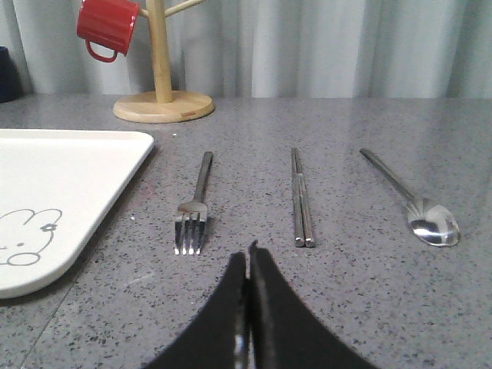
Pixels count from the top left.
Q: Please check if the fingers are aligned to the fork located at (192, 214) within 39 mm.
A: No
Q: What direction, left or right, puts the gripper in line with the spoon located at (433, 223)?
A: right
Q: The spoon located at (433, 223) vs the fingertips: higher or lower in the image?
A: The spoon located at (433, 223) is higher in the image.
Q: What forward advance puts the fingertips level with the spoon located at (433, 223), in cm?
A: That'd be 16.1 cm.
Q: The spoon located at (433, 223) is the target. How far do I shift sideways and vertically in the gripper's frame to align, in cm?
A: The gripper should go 13.9 cm right and 6.4 cm down.
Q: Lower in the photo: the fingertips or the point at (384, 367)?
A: In the photo, the point at (384, 367) appears lower than the fingertips.
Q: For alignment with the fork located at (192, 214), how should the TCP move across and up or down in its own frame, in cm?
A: To line the gripper up with the fork located at (192, 214) in its own frame, it should move 4.3 cm left and 5.8 cm down.
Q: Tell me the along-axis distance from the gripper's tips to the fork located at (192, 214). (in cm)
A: Roughly 16.0 cm ahead of the tips.
